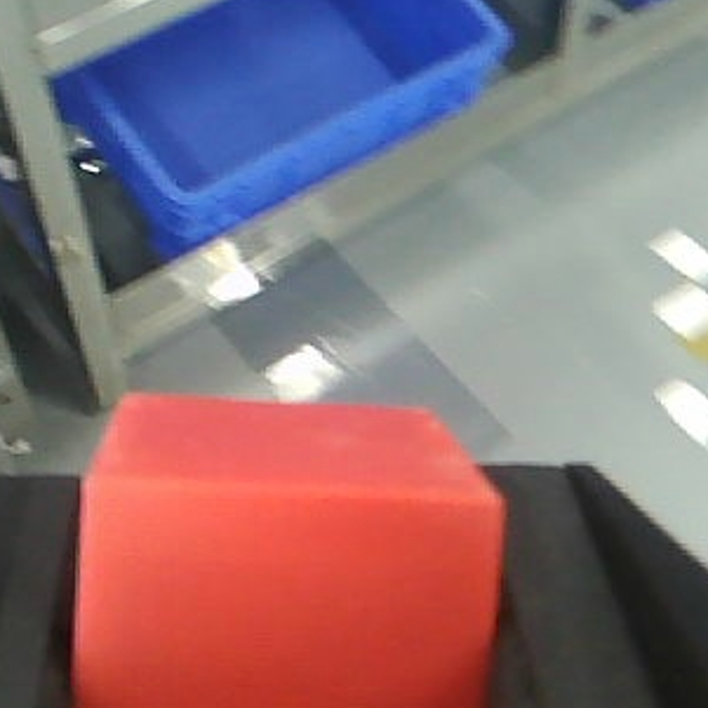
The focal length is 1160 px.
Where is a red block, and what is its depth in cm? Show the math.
Pixel: (290, 565)
Edge pixels: (79, 614), (492, 636)
Span in pixels = √((492 − 79)² + (636 − 614)²) = 414 px
Physical span ≈ 3.4 cm
Depth = focal length × physical span ÷ span in pixels = 1160 × 3.4 ÷ 414 = 9.5 cm
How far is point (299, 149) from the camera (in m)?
1.077
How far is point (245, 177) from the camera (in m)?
1.052
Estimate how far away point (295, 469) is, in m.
0.097
